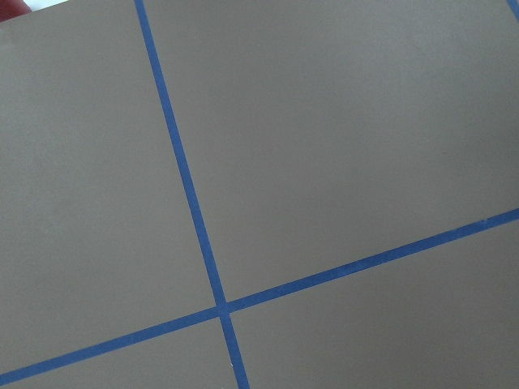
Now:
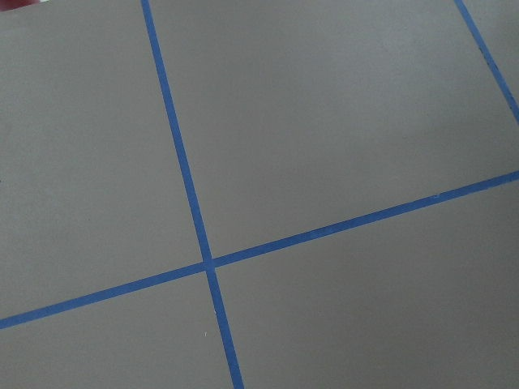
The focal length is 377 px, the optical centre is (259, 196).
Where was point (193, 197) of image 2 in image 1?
[202, 231]
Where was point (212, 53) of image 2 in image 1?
[217, 61]
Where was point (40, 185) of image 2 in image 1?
[33, 222]
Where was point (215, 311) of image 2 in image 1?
[232, 363]
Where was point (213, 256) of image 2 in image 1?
[227, 299]
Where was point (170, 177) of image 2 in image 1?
[176, 208]
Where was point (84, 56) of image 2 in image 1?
[76, 72]
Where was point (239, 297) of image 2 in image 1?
[259, 346]
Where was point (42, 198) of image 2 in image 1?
[36, 237]
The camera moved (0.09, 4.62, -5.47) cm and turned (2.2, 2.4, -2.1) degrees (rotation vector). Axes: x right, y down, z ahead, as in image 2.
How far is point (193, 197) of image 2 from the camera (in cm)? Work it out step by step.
In image 1: (202, 231)
Lens distortion: small
With the camera's turn undone = (202, 231) rotated by (-2.2, -2.4, 2.1) degrees = (184, 244)
Parallax in y = 244 - 197 = 47 px
Pixels from centre = 244 - 196 = 48 px
Depth = (focal length * move down - pixels from centre * move ahead) / parallax = (377 * 4.62 - 48 * (-5.47)) / 47 = (1741.74 - (-262.56)) / 47 = 2004.3 / 47 = 42.6 cm
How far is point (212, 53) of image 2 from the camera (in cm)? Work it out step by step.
In image 1: (217, 61)
Lens distortion: small
With the camera's turn undone = (217, 61) rotated by (-2.2, -2.4, 2.1) degrees = (206, 75)
Parallax in y = 75 - 53 = 22 px
Pixels from centre = 75 - 196 = -121 px
Depth = (focal length * move down - pixels from centre * move ahead) / parallax = (377 * 4.62 - (-121) * (-5.47)) / 22 = (1741.74 - 661.87) / 22 = 1079.87 / 22 = 49.1 cm
